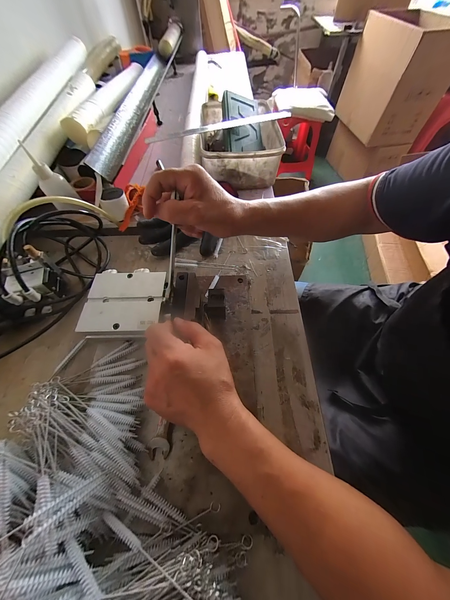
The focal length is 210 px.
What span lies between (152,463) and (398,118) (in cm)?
206.6

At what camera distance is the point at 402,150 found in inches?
57.88

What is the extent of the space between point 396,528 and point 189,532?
0.188 m

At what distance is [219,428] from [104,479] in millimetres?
119

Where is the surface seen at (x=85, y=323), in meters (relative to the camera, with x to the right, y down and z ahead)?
(-0.186, 0.031, 0.278)

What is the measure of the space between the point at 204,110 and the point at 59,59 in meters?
0.403

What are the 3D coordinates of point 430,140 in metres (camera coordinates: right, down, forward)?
(1.427, -1.107, 1.455)

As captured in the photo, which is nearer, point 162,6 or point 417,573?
point 417,573

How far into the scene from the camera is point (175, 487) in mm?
221

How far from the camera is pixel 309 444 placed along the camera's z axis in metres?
0.247

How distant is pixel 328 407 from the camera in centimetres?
42.5

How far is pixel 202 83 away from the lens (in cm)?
102.4

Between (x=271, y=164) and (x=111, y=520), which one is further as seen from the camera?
(x=271, y=164)

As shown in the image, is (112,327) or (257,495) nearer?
(257,495)

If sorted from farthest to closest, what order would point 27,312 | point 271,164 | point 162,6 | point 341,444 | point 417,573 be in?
1. point 162,6
2. point 271,164
3. point 341,444
4. point 27,312
5. point 417,573

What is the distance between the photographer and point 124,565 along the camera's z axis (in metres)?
0.176

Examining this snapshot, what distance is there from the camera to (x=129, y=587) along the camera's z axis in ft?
0.525

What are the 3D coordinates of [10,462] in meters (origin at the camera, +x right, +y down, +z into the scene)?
(-0.221, 0.168, 0.215)

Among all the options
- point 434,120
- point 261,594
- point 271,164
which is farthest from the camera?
point 434,120

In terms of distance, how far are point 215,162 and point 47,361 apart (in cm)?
45.0

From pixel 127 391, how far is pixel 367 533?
27.0 cm

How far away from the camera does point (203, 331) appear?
0.814 ft

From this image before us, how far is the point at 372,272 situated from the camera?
1234mm
